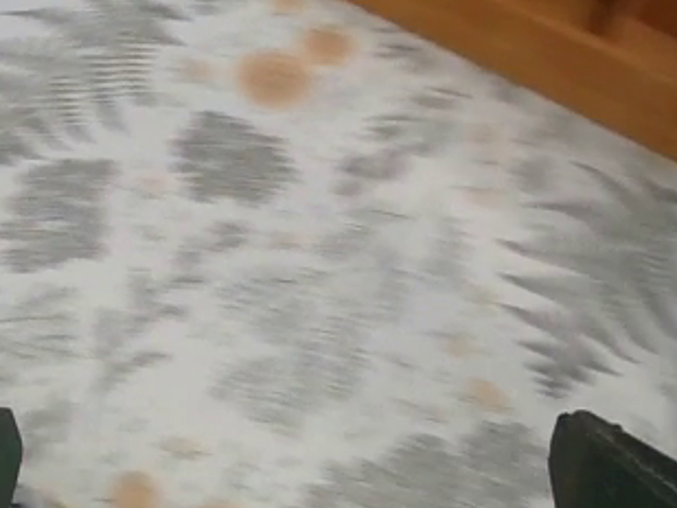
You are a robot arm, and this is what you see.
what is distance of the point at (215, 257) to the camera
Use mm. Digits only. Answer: 451
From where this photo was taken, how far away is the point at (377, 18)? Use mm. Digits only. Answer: 550
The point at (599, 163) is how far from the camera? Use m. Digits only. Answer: 0.524
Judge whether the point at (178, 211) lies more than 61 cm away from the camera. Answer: No.
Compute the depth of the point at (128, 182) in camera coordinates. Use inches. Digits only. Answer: 18.3
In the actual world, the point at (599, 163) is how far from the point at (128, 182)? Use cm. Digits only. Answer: 25.4
